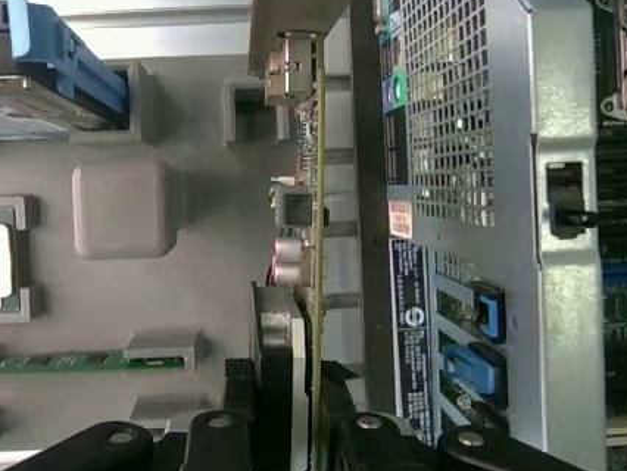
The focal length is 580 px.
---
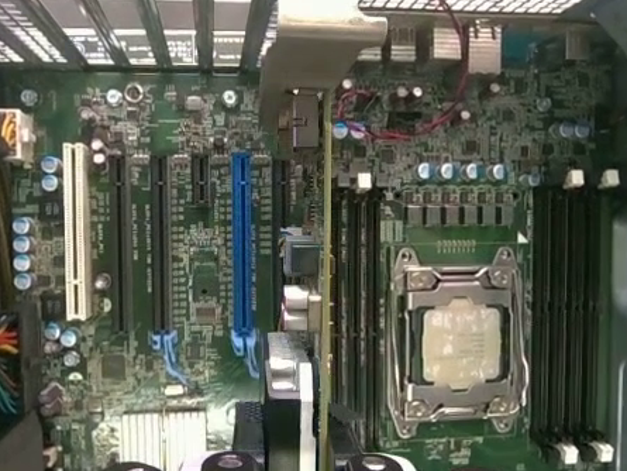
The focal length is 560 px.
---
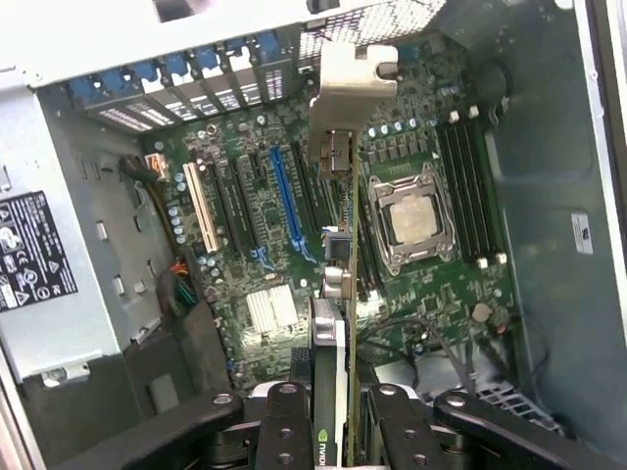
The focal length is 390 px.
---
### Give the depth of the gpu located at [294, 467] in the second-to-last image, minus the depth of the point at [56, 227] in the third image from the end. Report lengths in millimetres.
-172 millimeters

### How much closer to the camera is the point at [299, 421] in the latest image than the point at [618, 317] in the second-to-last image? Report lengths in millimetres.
231 millimeters

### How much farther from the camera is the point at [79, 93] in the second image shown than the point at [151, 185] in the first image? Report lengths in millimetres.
100 millimeters

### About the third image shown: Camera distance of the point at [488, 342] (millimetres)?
about 421 millimeters

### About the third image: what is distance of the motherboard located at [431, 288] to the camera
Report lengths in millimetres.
about 398 millimeters

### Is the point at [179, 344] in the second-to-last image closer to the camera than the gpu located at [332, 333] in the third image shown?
no

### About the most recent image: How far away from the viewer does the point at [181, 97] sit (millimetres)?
about 288 millimeters

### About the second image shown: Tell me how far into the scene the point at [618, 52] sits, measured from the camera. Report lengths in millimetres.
about 312 millimeters

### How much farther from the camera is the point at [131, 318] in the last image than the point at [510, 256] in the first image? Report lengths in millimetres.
89 millimeters

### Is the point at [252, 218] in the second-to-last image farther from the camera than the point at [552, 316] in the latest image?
no

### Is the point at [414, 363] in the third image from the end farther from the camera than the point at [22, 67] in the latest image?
yes

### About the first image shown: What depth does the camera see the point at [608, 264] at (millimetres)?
about 321 millimeters

